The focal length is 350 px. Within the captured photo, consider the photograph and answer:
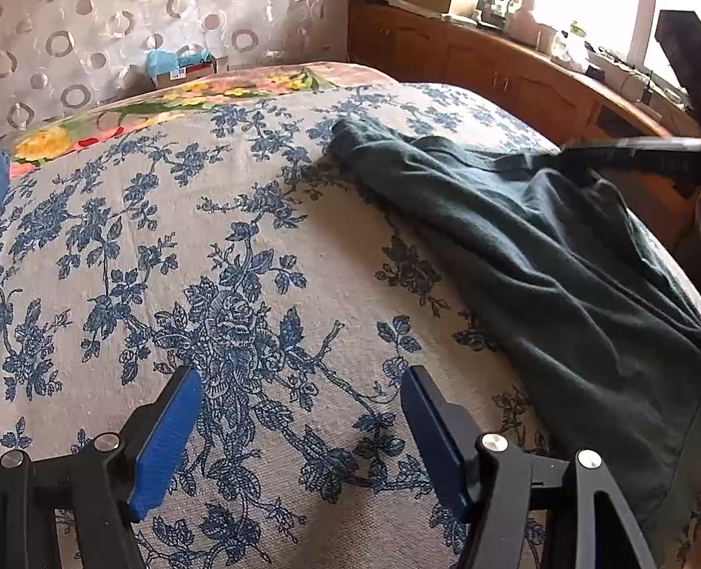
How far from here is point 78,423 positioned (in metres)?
0.098

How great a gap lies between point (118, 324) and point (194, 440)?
0.210ft

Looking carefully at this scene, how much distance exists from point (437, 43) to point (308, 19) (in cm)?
71.9

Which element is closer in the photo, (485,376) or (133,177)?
(485,376)

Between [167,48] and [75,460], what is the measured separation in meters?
1.870

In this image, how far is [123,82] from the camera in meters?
1.249

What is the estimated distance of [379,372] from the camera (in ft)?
0.434

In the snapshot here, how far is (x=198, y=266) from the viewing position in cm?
15.5

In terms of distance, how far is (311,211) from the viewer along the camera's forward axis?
0.187 metres

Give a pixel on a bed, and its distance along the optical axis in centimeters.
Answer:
(252, 255), 16.2 centimeters

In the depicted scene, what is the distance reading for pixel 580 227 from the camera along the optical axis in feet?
0.620

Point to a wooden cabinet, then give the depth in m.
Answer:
(481, 61), 1.160 m

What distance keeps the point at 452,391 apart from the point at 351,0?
2134 mm

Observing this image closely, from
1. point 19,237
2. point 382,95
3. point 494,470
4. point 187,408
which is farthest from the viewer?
point 382,95

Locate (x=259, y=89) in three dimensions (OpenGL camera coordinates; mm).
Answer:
(-250, 580, -920)

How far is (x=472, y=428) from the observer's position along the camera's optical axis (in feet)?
0.269

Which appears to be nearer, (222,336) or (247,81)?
(222,336)

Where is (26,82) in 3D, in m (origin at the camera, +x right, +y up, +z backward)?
(-1.443, 0.969, -0.923)

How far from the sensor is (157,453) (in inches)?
2.78

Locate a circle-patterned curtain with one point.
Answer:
(80, 3)
